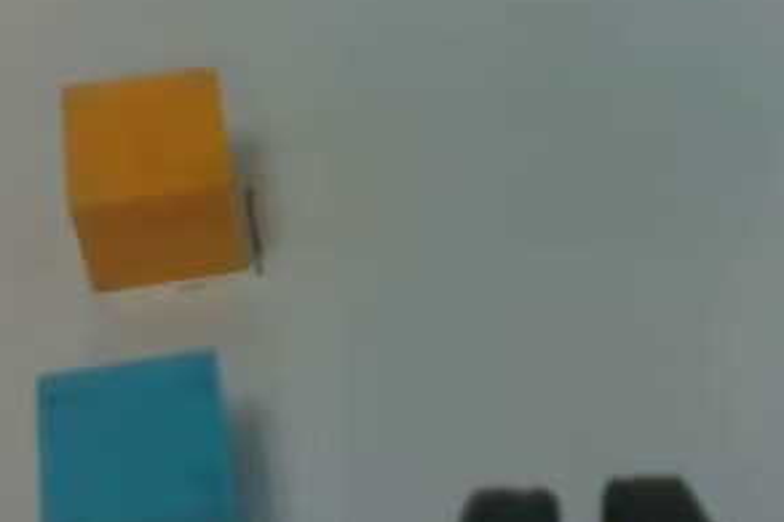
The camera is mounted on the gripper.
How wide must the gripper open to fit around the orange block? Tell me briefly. The width across the orange block works out to 41 mm.
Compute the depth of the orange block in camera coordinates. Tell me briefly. The distance from the camera to the orange block is 410 mm.
